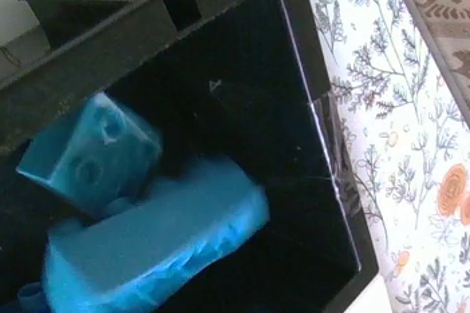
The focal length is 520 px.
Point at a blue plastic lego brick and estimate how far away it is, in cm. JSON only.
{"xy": [97, 155], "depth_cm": 16.4}
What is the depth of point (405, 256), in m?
0.362
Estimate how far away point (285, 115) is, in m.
0.149
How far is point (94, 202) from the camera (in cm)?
17.0
